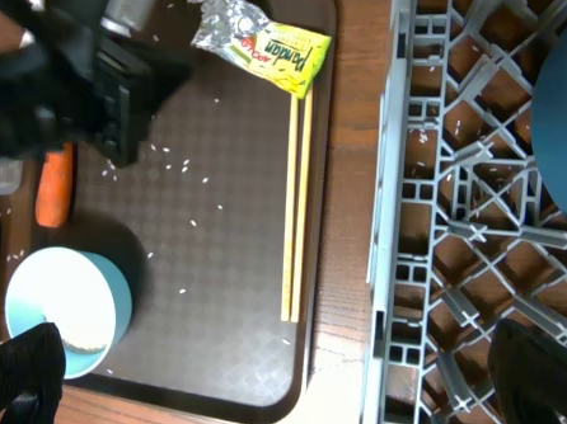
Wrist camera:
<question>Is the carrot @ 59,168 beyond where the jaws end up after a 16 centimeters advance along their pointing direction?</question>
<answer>yes</answer>
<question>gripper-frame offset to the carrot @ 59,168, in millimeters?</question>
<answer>Move the gripper 220 millimeters left, 64 millimeters down and 310 millimeters forward.</answer>
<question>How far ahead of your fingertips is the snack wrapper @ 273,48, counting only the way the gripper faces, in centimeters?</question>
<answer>I'd say 31.6 centimeters.</answer>
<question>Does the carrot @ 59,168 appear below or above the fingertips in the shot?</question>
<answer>In the shot, the carrot @ 59,168 is above the fingertips.</answer>
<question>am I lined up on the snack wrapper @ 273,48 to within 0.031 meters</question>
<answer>no</answer>
